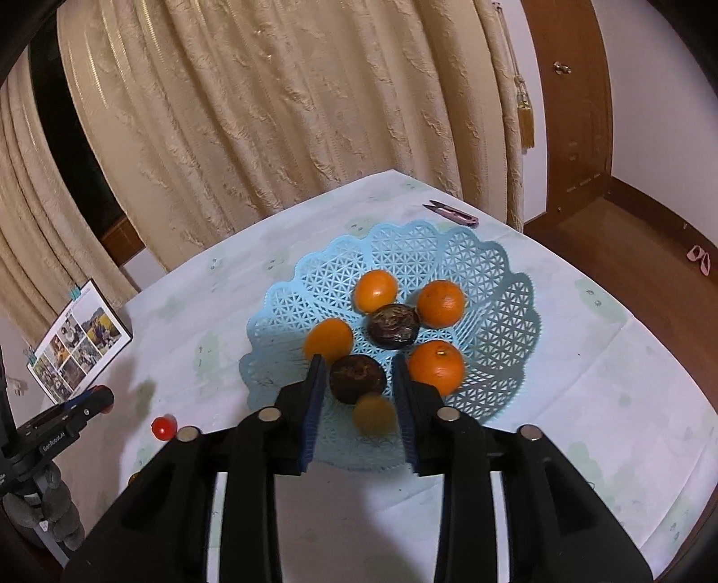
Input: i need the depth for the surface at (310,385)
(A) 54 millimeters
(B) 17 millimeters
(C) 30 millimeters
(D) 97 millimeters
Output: D
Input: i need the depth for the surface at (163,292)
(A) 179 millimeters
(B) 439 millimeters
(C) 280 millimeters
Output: B
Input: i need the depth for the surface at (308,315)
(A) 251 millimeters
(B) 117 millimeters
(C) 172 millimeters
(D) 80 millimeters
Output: A
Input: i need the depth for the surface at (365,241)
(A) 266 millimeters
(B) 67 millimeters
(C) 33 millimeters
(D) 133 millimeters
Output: A
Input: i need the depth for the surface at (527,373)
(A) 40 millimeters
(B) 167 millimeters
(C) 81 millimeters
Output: B
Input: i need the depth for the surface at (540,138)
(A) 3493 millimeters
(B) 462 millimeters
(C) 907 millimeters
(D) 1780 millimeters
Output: C
